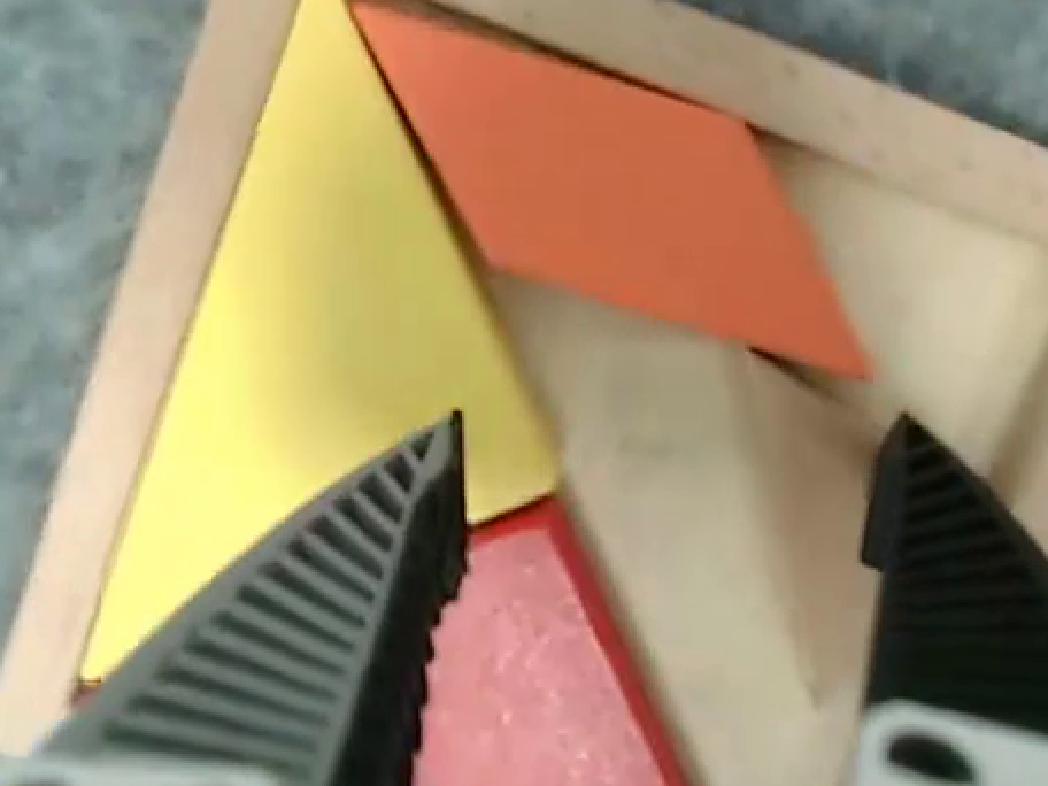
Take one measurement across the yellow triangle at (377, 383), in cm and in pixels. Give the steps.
Actual size ≈ 4.7 cm
Endpoints: (195, 321), (549, 443)
Size in pixels = √((549 − 195)² + (443 − 321)²) = 374 px
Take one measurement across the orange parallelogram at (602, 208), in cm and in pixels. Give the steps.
Actual size ≈ 2.6 cm
Endpoints: (575, 291), (644, 87)
Size in pixels = √((644 − 575)² + (291 − 87)²) = 215 px
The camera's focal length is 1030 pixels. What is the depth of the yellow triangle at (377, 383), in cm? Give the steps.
Depth = focal length × actual size ÷ size in pixels = 1030 × 4.7 ÷ 374 = 12.9 cm
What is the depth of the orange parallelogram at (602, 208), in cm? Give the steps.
Depth = focal length × actual size ÷ size in pixels = 1030 × 2.6 ÷ 215 = 12.5 cm
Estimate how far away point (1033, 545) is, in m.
0.10
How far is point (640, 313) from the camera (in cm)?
13.2
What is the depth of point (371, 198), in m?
0.12
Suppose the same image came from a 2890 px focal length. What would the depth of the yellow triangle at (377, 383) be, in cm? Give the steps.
Depth = focal length × actual size ÷ size in pixels = 2890 × 4.7 ÷ 374 = 36.3 cm
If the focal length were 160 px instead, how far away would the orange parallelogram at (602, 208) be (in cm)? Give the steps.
Depth = focal length × actual size ÷ size in pixels = 160 × 2.6 ÷ 215 = 1.9 cm
